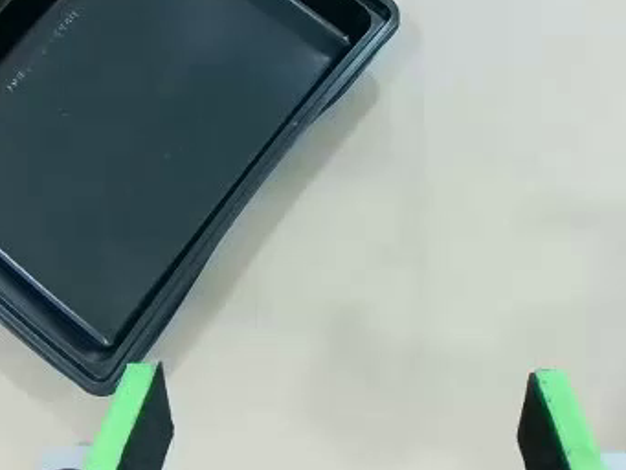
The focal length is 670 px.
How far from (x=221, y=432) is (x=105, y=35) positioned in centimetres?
17.3

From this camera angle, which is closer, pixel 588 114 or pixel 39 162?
pixel 39 162

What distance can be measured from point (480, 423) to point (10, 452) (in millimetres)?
199

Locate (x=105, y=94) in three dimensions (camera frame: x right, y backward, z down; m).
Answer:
(-0.088, -0.263, -0.058)

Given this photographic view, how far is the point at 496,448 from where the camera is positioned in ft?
0.881

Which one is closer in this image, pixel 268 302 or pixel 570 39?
pixel 268 302

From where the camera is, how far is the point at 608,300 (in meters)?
0.281

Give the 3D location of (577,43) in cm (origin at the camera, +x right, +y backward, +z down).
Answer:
(12.9, -29.2, -9.2)

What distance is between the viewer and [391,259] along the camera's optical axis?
10.67 inches

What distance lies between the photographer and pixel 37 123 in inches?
10.17

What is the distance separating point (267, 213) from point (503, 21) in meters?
0.144

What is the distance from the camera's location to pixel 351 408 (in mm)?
263

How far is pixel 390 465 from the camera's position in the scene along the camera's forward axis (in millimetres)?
262

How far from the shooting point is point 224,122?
0.881 feet

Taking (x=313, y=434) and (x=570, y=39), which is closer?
(x=313, y=434)

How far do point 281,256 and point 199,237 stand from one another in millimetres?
39

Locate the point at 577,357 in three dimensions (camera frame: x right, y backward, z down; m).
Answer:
(0.118, -0.277, 0.056)

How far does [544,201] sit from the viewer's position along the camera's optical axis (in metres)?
0.282

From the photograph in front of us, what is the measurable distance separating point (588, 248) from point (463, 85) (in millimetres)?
94

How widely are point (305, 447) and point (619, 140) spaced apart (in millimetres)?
202

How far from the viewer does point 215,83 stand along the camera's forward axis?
27.0 centimetres
